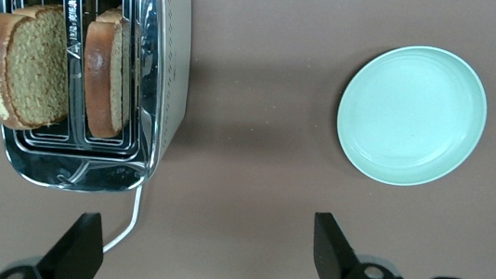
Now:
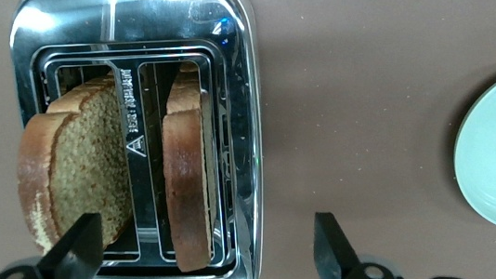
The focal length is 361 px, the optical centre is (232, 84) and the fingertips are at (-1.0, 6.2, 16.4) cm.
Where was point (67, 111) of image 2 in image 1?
[26, 15]
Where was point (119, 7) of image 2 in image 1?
out of view
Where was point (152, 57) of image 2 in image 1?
out of view
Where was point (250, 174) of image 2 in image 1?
[153, 81]
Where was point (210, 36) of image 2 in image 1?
out of view
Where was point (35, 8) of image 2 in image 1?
out of view
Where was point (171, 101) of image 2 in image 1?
[100, 17]
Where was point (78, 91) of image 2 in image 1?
[37, 6]
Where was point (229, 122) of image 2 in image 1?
[141, 40]
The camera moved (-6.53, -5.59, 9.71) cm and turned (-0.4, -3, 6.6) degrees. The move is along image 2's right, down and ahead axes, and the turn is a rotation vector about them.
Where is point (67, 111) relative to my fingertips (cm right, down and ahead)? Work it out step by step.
In image 1: (26, 15)
Lens distortion: small
With the camera's turn undone = (26, 15) rotated by (0.4, 3, -6.6) degrees = (44, 37)
Parallax in y = 37 - 111 = -74 px
Pixels from centre = 37 - 84 = -47 px
Depth = (focal length * move down - pixels from centre * move ahead) / parallax = (361 * (-5.59) - (-47) * 9.71) / (-74) = (-2017.99 - (-456.37)) / (-74) = -1561.62 / (-74) = 21.1 cm
Right of the camera = (x - centre x) * depth / focal length = (67 - 232) * 21.1 / 361 = -9.6 cm
Down from the camera = (y - centre y) * depth / focal length = (111 - 84) * 21.1 / 361 = 1.6 cm
From the fingertips = (right, down, depth) - fingertips = (-9.6, 1.6, 21.1) - (-1.0, 6.2, 16.4) = (-8.6, -4.6, 4.7) cm
Between the fingers? no
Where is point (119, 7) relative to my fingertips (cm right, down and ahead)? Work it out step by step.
In image 1: out of view, so can't triangulate
Estimated depth ~ 20.5 cm
Right of the camera = (x - centre x) * depth / focal length = (119 - 232) * 20.5 / 361 = -6.4 cm
Down from the camera = (y - centre y) * depth / focal length = (7 - 84) * 20.5 / 361 = -4.4 cm
From the fingertips = (right, down, depth) - fingertips = (-6.4, -4.4, 20.5) - (-1.0, 6.2, 16.4) = (-5.4, -10.6, 4.1) cm
Between the fingers? no
